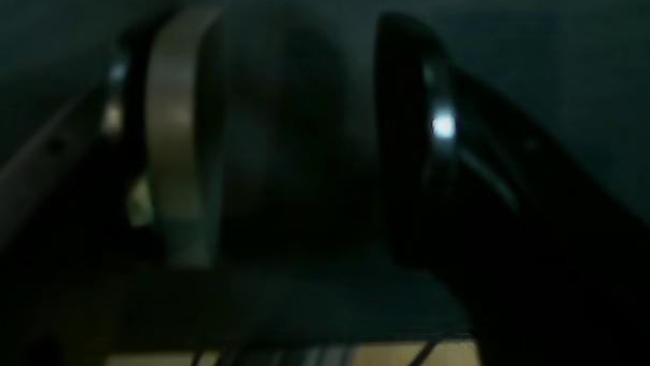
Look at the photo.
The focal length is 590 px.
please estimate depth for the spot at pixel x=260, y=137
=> Estimated at 19 centimeters.
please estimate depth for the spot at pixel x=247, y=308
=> Estimated at 22 centimeters.
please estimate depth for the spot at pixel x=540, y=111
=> Estimated at 17 centimeters.
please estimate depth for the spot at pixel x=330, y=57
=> Estimated at 17 centimeters.
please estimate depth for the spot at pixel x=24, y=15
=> Estimated at 19 centimeters.
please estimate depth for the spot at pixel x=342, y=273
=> Estimated at 21 centimeters.
